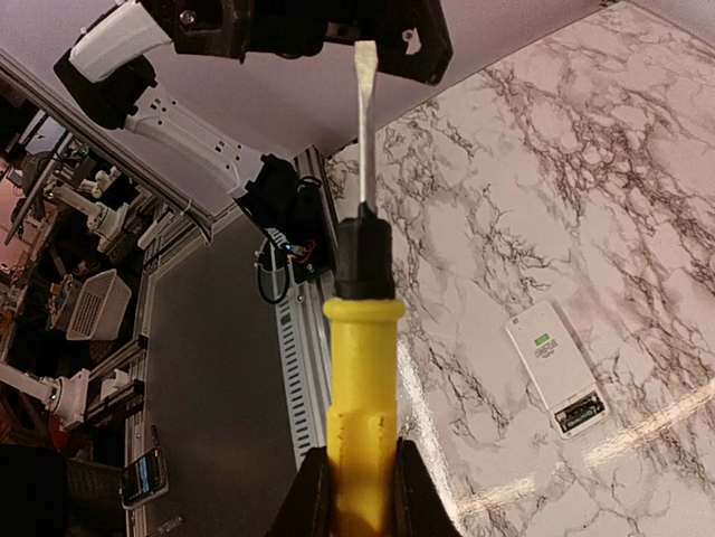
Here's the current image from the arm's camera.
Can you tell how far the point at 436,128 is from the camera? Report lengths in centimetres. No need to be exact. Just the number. 59
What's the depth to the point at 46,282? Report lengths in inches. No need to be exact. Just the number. 101
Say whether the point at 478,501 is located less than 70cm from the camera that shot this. yep
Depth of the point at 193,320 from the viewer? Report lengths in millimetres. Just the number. 698
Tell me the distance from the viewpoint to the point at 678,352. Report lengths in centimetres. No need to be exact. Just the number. 27
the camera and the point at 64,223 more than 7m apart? nope
